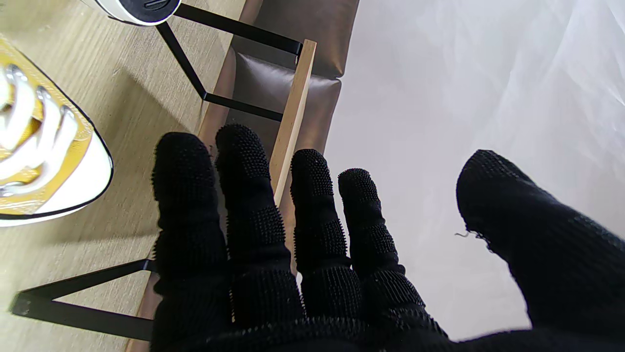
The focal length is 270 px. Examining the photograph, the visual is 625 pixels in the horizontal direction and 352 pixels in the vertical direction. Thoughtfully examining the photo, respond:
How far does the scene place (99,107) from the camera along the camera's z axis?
0.744 ft

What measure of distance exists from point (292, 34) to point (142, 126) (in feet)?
1.114

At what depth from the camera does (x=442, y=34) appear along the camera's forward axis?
0.546 metres

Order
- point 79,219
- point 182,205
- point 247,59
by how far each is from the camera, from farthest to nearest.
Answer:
point 247,59 > point 79,219 > point 182,205

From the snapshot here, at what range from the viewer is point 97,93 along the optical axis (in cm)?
22.1

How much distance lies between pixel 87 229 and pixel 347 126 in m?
0.401

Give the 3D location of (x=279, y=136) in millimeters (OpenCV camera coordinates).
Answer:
(-38, -36, 256)

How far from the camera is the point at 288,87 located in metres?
0.500

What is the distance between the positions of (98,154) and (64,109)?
41 millimetres

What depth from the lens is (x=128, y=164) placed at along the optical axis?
28.8 cm

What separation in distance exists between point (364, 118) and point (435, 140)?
0.144m

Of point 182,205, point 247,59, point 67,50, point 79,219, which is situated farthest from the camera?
point 247,59

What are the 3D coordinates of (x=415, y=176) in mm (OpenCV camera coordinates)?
(182, 5, 506)

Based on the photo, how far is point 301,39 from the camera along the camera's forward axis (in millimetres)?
513

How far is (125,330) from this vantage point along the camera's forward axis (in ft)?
0.668

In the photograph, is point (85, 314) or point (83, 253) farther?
point (83, 253)

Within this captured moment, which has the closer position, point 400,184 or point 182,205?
point 182,205

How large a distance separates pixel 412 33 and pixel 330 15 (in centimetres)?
17.0

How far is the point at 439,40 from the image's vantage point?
1.783 ft

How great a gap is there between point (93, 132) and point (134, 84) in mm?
118

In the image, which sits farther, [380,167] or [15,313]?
[380,167]

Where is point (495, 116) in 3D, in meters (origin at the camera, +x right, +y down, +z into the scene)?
(0.356, -0.115, 0.536)

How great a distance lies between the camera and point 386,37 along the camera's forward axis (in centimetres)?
53.0
